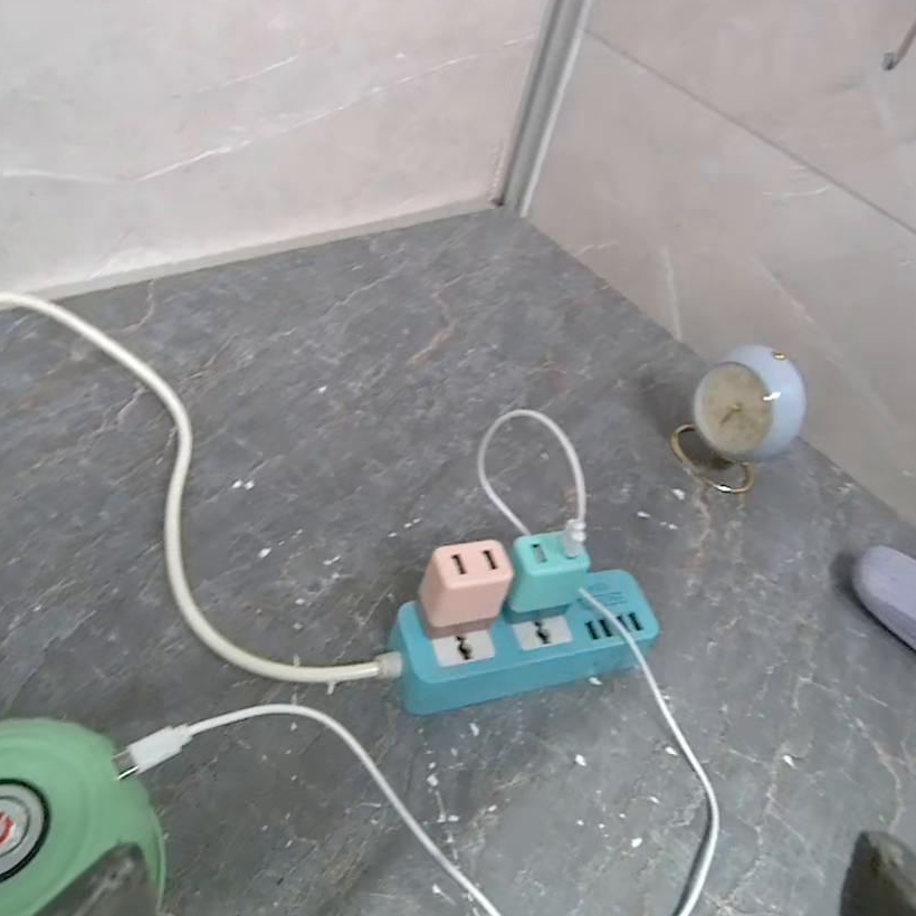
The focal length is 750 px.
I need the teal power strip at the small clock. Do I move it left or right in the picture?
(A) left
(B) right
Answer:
(B) right
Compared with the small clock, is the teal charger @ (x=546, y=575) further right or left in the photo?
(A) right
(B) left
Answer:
(B) left
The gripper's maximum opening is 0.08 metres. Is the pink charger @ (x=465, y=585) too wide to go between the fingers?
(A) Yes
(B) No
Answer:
(B) No
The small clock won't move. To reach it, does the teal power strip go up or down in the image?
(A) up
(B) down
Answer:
(A) up
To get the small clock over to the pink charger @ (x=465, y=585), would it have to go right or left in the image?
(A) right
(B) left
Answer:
(B) left
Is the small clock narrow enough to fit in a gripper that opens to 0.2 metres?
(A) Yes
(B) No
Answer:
(A) Yes
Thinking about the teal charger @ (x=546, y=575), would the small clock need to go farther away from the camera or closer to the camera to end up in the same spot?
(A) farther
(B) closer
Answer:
(B) closer
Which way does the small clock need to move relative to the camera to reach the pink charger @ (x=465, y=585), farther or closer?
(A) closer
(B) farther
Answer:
(A) closer
